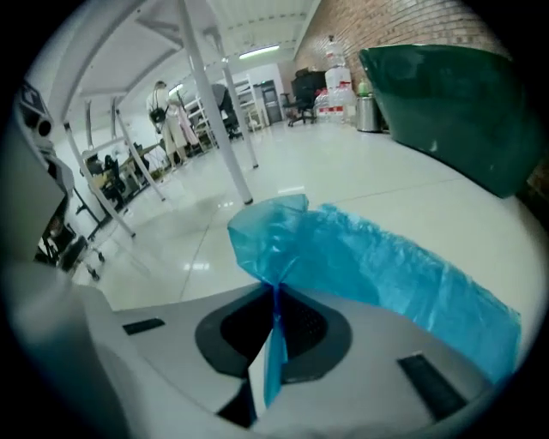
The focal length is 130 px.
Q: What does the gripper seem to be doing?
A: It seems to be picking up or carrying a crumpled plastic bag.
Q: Would you say the point at <175, 238> is behind the point at <159, 231>, depth-wise, from the camera's view? Answer in JSON.
A: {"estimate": false}
Q: is the point at <177, 277> behind the point at <167, 232> depth-wise
Answer in JSON.
A: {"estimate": false}
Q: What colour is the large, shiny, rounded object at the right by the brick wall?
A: Dark green
Q: Distance of the floor at pixel <342, 183> from the lens? Give it in centimetres. No need to be exact. Answer in JSON.
A: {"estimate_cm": 35}
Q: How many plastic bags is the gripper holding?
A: The gripper is holding one plastic bag.
Q: the point at <305, 123> vs the point at <187, 247>, which is further away
Answer in JSON.
A: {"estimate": "point at <305, 123>"}
